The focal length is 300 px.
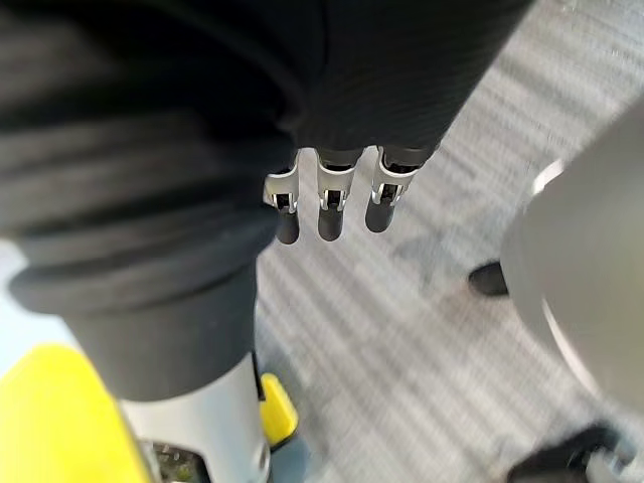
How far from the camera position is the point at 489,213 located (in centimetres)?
56.6

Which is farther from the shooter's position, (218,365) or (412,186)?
(412,186)

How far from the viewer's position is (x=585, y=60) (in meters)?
0.558

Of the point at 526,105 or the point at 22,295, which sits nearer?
the point at 22,295

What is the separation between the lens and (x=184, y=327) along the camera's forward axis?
55mm

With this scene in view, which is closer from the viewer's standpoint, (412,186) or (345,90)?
(345,90)

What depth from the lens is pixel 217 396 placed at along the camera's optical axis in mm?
65

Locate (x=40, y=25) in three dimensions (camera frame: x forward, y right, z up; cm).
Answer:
(3.3, -3.0, 2.6)

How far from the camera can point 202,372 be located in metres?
0.061

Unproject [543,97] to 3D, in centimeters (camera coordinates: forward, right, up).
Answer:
(57.3, 43.8, 29.6)

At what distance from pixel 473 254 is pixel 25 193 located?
621 mm

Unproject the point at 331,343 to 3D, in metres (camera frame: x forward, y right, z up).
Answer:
(0.628, 0.039, -0.187)

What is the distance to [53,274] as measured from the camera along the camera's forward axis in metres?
0.046

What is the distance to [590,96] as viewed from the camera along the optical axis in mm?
544

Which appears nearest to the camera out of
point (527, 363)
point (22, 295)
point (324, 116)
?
point (22, 295)

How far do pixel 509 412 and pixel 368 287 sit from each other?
30.9 cm

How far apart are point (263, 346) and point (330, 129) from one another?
669 millimetres

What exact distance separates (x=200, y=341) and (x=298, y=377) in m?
0.632

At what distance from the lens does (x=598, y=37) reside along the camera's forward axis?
557 mm

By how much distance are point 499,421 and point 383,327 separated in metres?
0.235

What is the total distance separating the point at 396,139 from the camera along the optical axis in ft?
0.277

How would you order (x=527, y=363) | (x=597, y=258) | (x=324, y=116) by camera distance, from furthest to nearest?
1. (x=527, y=363)
2. (x=597, y=258)
3. (x=324, y=116)

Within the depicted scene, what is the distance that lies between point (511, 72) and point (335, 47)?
2.467 ft
